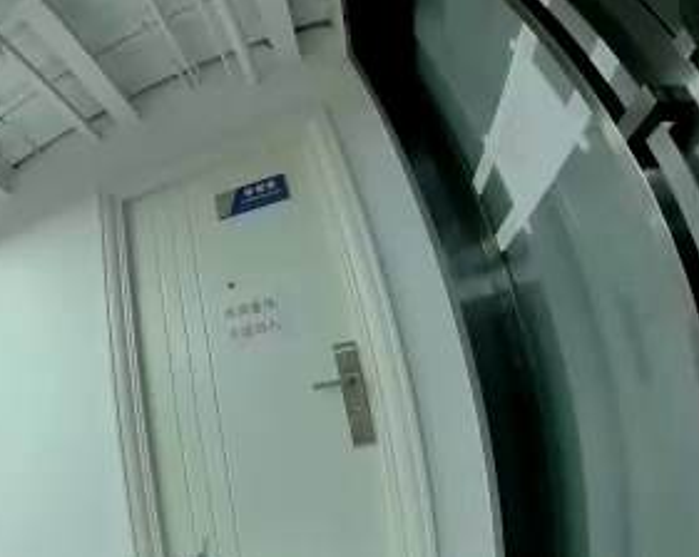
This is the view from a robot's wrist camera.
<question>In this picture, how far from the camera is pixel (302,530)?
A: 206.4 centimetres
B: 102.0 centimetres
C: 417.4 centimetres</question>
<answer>B: 102.0 centimetres</answer>
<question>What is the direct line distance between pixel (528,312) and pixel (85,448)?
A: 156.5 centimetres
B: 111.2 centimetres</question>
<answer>A: 156.5 centimetres</answer>
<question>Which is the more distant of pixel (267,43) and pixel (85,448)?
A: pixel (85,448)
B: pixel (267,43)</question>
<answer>B: pixel (267,43)</answer>
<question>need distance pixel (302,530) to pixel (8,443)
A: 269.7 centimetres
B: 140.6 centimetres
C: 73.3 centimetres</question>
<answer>B: 140.6 centimetres</answer>
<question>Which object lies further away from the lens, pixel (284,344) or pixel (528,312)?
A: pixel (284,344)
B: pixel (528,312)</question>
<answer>A: pixel (284,344)</answer>
